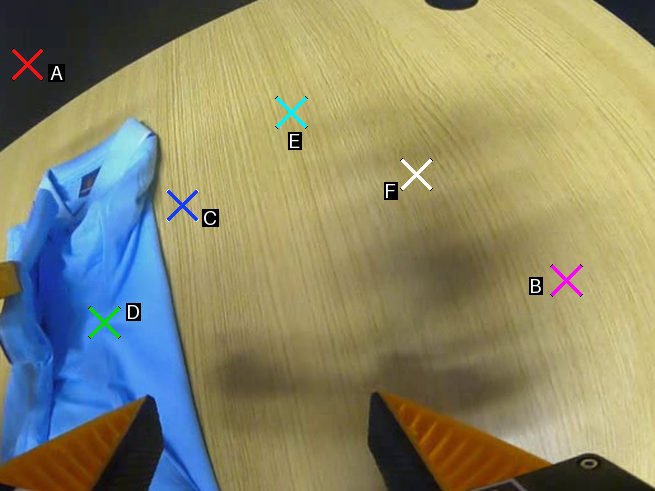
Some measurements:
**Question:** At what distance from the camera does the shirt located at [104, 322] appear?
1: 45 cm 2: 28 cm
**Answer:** 2: 28 cm

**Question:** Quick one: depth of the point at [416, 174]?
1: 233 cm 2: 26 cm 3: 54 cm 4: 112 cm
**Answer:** 2: 26 cm

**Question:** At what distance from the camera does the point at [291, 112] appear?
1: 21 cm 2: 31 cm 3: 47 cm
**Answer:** 2: 31 cm

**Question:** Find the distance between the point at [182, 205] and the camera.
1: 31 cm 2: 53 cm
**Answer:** 1: 31 cm

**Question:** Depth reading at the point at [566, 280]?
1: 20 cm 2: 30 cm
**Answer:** 1: 20 cm

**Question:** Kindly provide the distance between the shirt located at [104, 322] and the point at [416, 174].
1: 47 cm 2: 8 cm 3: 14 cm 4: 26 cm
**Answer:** 4: 26 cm

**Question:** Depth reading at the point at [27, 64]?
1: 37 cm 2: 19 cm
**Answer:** 1: 37 cm

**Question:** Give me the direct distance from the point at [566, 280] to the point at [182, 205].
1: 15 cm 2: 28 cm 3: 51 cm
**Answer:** 2: 28 cm

